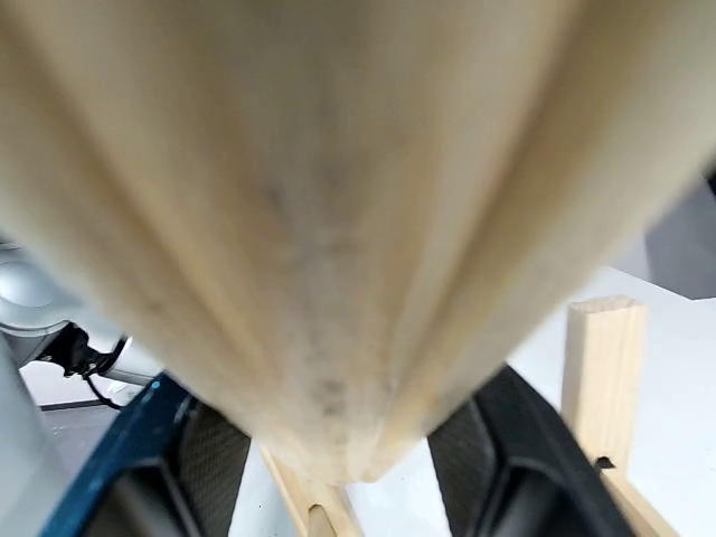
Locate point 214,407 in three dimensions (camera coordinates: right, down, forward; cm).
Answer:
(-2.6, 2.3, 6.5)

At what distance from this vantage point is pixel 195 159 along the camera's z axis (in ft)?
0.140

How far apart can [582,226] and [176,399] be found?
0.232ft

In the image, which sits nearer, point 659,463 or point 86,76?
point 86,76

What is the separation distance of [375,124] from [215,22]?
2.3 cm

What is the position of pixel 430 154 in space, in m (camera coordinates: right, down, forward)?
(0.010, -0.017, 0.043)

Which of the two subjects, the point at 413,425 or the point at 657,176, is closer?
the point at 657,176

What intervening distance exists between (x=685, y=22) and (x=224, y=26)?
61 mm

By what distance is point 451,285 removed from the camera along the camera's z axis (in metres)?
0.054

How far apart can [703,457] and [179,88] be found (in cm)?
53.2

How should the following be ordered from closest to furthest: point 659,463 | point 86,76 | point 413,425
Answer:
point 86,76 < point 413,425 < point 659,463

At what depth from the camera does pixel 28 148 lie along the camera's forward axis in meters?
0.043

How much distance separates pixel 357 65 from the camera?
0.041 m

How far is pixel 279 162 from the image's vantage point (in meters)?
0.043

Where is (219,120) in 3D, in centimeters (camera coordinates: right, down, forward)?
(-1.6, -2.1, 4.2)

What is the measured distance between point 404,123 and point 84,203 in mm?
42

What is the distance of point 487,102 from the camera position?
0.137 feet

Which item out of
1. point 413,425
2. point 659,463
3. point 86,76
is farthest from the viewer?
point 659,463

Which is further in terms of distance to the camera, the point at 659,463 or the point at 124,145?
the point at 659,463

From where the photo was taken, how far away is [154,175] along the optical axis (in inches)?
1.67

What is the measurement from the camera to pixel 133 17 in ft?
0.137

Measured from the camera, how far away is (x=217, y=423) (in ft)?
0.219

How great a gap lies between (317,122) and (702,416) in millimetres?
570
